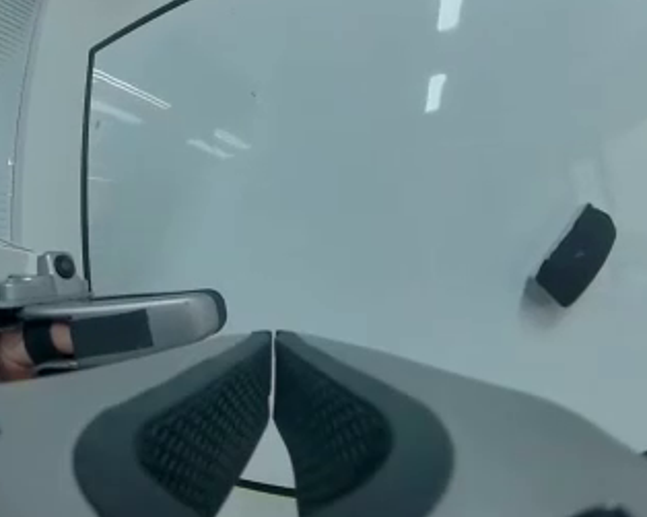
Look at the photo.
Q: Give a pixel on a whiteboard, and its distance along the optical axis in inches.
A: [394, 128], 15.4 inches
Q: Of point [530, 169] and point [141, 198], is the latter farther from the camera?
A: Yes
